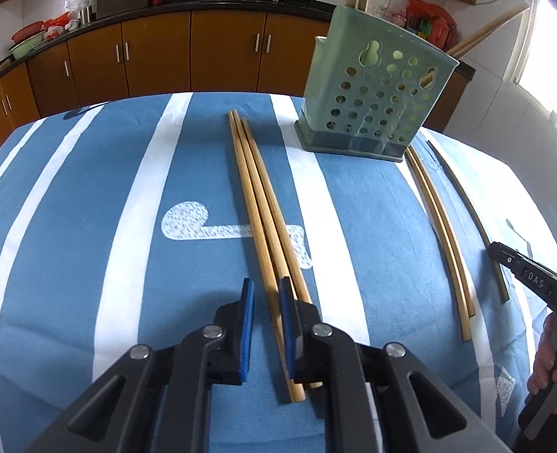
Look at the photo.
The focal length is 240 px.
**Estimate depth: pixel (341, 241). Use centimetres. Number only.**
16.7

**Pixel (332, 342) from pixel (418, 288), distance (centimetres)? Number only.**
11.9

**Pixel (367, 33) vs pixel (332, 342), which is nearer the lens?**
pixel (332, 342)

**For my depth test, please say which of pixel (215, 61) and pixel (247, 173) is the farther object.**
pixel (215, 61)

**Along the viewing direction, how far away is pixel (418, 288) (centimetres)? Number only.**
15.3

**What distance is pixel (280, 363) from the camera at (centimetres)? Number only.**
11.2

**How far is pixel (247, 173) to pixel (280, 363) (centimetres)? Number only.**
13.9

